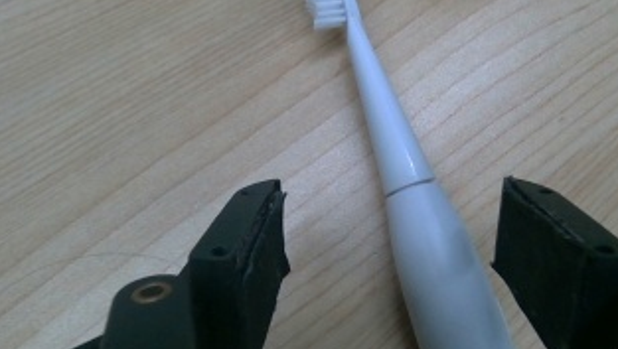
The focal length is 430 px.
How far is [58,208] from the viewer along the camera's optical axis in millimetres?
142

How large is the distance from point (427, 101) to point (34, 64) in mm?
133

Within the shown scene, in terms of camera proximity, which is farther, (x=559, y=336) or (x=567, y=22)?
(x=567, y=22)

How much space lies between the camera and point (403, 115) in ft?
0.43

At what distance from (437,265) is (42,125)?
0.13 m

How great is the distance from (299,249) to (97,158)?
2.82 inches

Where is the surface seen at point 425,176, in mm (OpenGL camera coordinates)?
(34, -1, -122)

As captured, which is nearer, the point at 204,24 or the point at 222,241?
the point at 222,241

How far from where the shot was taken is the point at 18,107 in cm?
15.1

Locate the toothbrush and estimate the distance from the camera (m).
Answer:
(443, 277), 0.111 m

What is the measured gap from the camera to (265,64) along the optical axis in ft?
0.49

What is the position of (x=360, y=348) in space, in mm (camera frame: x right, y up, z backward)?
(16, -52, -127)

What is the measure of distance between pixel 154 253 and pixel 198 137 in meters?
0.04

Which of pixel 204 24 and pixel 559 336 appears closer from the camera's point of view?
pixel 559 336

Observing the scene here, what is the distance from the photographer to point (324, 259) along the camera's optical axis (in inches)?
5.25

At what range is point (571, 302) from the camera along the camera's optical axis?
6.8cm

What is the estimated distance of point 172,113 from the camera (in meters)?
0.15

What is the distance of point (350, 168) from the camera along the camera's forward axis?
0.14 m
